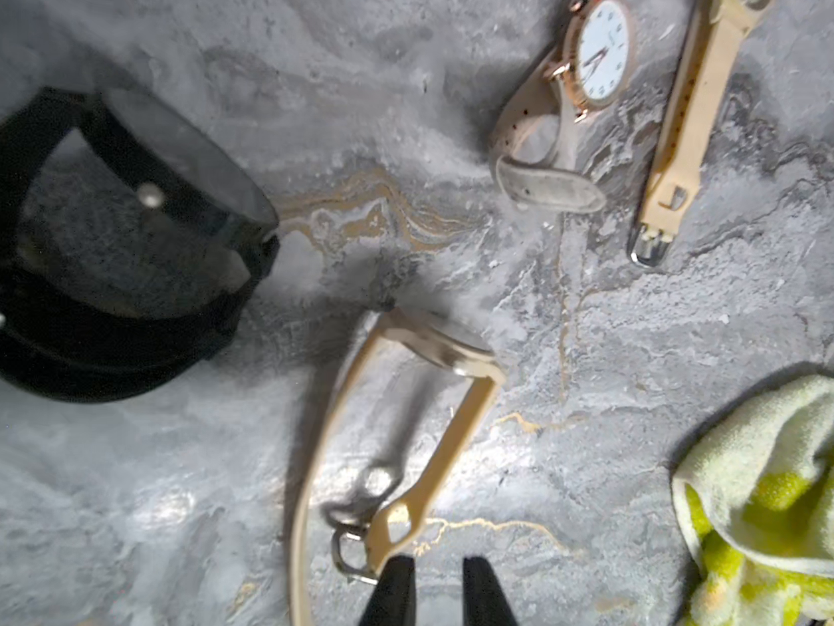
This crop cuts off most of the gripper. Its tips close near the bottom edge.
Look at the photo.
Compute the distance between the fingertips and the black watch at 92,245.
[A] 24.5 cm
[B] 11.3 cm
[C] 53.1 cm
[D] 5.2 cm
B
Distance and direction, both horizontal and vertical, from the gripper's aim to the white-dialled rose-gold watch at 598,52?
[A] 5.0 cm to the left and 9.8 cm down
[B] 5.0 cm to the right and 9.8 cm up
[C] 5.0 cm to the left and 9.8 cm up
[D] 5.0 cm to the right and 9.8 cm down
B
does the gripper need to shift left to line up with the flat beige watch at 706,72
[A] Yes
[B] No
B
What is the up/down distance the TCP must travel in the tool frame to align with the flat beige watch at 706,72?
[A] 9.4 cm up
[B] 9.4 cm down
A
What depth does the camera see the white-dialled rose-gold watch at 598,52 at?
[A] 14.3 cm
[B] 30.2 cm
A
